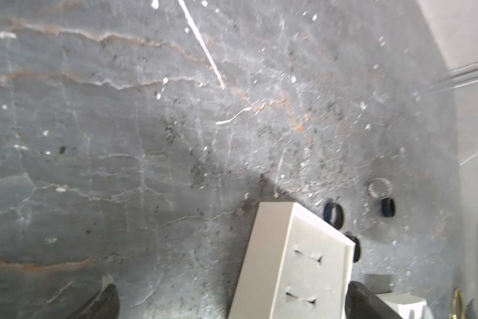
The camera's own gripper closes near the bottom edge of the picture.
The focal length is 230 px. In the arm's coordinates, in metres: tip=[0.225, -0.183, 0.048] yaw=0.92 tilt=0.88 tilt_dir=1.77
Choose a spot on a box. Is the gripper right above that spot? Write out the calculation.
Box: pixel (287, 310)
Going straight down, the gripper lands at: (189, 278)
Error right in the image ≈ 0.052 m
Error up in the image ≈ -0.022 m
Image right, in the arm's axes = (cos(yaw), sin(yaw)) = (cos(0.92), sin(0.92)) = (0.606, 0.796)
Image up, in the arm's axes = (-sin(yaw), cos(yaw)) = (-0.796, 0.606)
Move = error right × image right + error up × image up = 0.052 × (0.606, 0.796) + (-0.022) × (-0.796, 0.606) = (0.049, 0.028) m
Goal = tip + move = (0.225, -0.183) + (0.049, 0.028) = (0.274, -0.155) m
Length of the move = √(0.049² + 0.028²) = 0.056 m
Lined up (within 0.02 m)? 0.056 ≥ 0.02, so no
